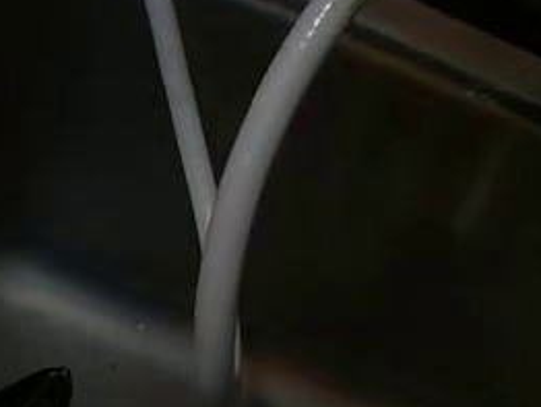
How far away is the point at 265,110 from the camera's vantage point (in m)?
0.200

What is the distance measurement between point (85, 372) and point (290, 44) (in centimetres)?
26.0

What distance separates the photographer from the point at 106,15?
1.088 feet

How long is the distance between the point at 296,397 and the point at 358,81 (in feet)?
0.607

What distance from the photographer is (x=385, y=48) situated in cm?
33.7

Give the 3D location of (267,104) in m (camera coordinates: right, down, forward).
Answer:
(-0.001, -0.023, 0.199)

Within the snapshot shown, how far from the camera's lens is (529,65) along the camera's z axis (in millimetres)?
347

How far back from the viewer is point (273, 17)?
328 millimetres

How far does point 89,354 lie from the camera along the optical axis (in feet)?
1.360

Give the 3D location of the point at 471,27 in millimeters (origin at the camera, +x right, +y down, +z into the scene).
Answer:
(82, -71, 346)

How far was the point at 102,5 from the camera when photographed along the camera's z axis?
33.0 cm

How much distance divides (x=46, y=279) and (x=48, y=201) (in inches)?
1.90

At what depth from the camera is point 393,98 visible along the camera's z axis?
344 millimetres

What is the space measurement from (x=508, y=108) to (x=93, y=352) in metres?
0.231

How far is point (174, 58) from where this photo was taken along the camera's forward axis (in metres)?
0.324

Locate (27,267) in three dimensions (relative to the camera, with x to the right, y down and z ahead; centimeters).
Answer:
(-12.1, 3.2, 40.9)
